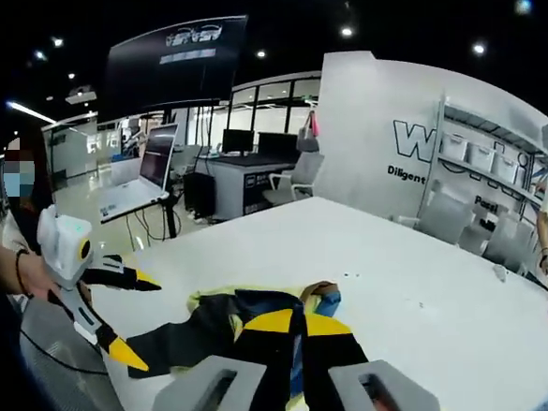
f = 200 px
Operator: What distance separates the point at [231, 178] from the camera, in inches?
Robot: Maybe 91.4 in.
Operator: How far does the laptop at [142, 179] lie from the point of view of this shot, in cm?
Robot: Its depth is about 72.2 cm.
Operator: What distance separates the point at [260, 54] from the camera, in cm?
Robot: It's 260.0 cm away.
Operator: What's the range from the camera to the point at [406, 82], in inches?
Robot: Maybe 69.9 in.
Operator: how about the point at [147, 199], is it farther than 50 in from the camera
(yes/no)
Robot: No
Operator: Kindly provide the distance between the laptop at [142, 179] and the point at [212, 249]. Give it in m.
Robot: They're about 0.492 m apart.
